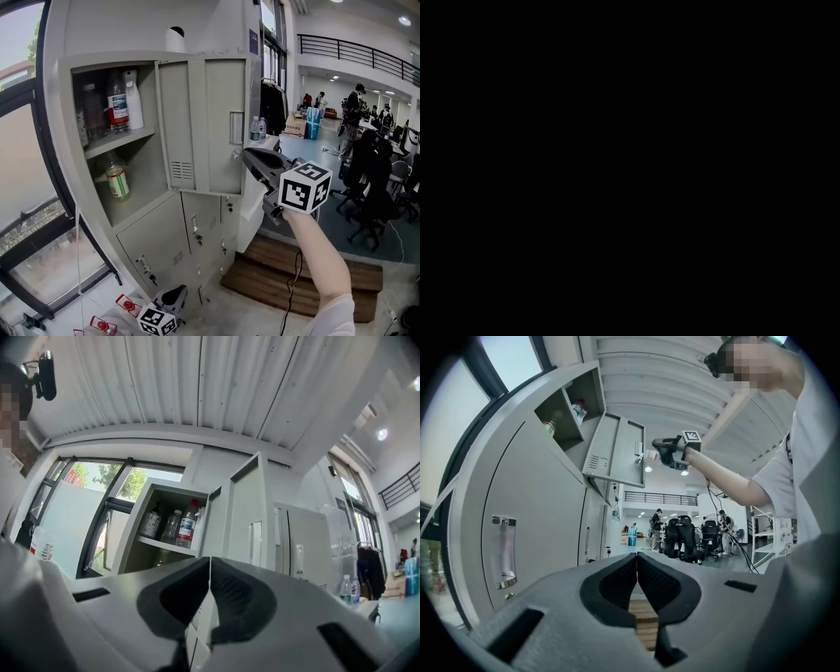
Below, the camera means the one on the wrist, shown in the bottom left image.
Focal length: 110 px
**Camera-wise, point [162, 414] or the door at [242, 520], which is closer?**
The door at [242, 520].

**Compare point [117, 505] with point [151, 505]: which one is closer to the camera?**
Point [151, 505].

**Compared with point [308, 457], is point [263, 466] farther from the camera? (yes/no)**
No.

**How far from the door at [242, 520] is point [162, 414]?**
1524 millimeters.

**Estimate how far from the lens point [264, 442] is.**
1192 millimeters.

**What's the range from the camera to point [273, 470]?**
1208 millimeters.

